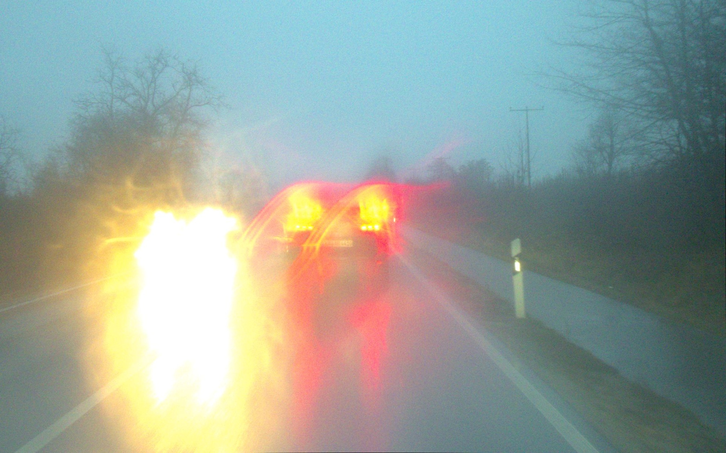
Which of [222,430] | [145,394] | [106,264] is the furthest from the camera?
[106,264]

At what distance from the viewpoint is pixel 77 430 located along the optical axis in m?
8.75

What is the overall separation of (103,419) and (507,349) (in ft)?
17.6

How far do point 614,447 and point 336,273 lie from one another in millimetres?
12458

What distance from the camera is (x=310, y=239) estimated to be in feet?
68.3

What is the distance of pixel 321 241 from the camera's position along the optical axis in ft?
68.3

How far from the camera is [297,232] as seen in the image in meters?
20.9

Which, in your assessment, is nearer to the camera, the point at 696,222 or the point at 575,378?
the point at 575,378

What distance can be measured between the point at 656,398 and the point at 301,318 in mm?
10348

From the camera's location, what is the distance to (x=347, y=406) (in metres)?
20.7

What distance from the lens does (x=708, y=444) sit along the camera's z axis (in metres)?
9.16

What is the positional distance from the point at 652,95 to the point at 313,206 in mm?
23589

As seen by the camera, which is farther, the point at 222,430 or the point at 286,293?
the point at 286,293

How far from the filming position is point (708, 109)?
33559 mm

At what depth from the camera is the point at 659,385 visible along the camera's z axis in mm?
11308

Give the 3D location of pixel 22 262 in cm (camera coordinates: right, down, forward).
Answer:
(-938, 111, 3589)

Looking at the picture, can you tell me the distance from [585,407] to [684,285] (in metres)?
13.1

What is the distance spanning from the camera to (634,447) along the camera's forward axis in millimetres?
8727

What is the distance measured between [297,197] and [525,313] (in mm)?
5240

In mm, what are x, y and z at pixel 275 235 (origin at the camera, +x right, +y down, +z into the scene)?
(-1385, 214, 20957)

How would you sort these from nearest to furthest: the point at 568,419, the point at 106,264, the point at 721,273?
1. the point at 568,419
2. the point at 721,273
3. the point at 106,264

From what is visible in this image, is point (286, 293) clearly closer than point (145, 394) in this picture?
No

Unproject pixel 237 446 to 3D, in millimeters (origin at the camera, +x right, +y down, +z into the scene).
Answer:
(-779, 1407, 8171)
